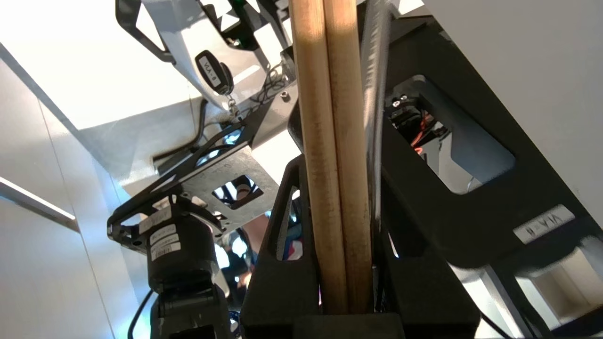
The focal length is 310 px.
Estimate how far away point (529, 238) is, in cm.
21.7
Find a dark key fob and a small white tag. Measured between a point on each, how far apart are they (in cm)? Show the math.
Dark key fob: at (214, 71), depth: about 38.7 cm
Small white tag: at (542, 220), depth: about 21.9 cm
Offset in the image plane: about 32.8 cm
Depth offset = 38.7 - 21.9 = 16.8 cm
Distance = sqrt(offset in the image plane^2 + depth offset^2) = sqrt(32.8^2 + 16.8^2) = 36.9 cm
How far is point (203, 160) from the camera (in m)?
0.371
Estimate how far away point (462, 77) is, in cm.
29.8
